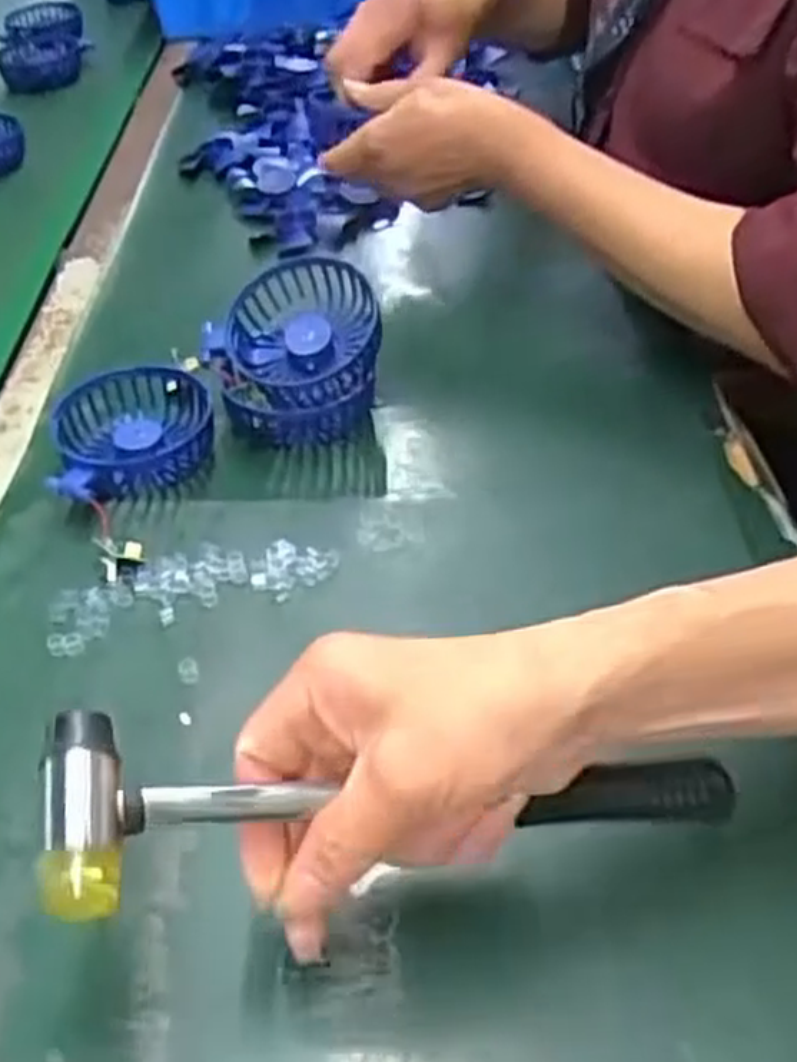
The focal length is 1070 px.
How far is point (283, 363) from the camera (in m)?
0.590
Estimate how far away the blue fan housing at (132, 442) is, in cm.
60.2
